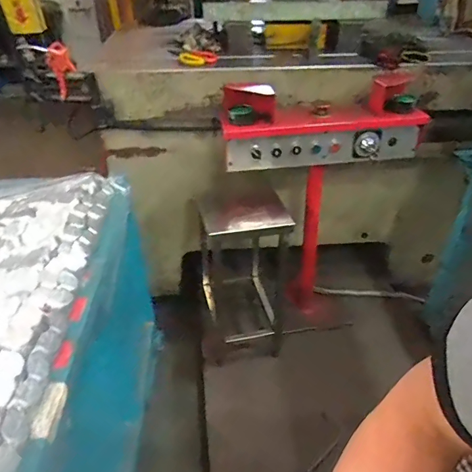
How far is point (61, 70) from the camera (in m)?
1.060
